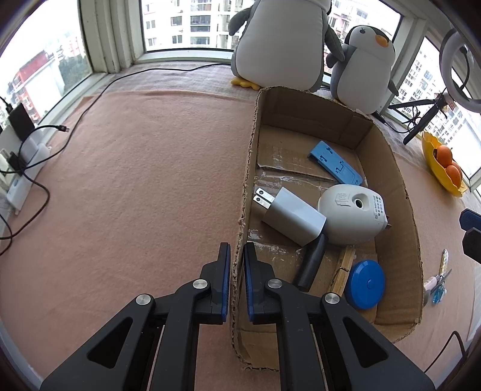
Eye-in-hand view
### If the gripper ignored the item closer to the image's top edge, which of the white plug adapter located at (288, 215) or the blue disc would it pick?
the blue disc

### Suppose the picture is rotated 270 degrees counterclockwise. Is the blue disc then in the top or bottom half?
bottom

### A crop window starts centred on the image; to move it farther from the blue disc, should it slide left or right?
left

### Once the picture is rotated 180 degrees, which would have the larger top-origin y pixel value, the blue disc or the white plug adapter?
the white plug adapter

